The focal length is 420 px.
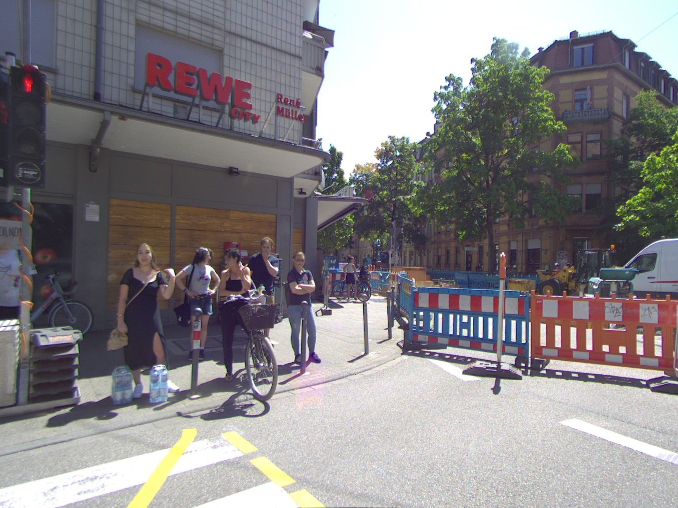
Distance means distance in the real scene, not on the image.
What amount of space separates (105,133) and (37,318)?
387cm

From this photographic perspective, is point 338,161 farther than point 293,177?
No

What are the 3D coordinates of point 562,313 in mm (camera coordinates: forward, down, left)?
(6298, 881, -3443)

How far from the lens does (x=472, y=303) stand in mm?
7193

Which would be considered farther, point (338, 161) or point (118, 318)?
point (338, 161)

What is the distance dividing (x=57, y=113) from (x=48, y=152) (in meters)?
0.39

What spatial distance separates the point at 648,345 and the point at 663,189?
24.1 metres

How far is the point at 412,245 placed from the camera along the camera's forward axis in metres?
62.8

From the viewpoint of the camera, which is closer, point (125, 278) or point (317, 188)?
point (125, 278)

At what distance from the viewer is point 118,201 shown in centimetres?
822

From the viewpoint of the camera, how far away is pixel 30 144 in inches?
171

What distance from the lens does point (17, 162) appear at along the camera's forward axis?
419 centimetres

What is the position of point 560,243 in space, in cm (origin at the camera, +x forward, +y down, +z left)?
(3115, -77, -1688)

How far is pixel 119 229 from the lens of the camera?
826 cm

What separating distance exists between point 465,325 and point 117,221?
7780 mm

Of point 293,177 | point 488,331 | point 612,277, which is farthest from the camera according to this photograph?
point 612,277

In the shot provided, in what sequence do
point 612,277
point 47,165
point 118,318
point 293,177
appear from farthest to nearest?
1. point 612,277
2. point 293,177
3. point 118,318
4. point 47,165

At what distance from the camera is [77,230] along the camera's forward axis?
7.94 m

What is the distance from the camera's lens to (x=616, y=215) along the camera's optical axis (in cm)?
2696

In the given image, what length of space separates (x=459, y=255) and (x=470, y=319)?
38.2 m

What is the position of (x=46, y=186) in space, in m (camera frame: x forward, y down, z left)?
(4.34, -0.65, 2.96)

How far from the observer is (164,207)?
880 cm

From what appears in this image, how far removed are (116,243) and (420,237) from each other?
4551 centimetres
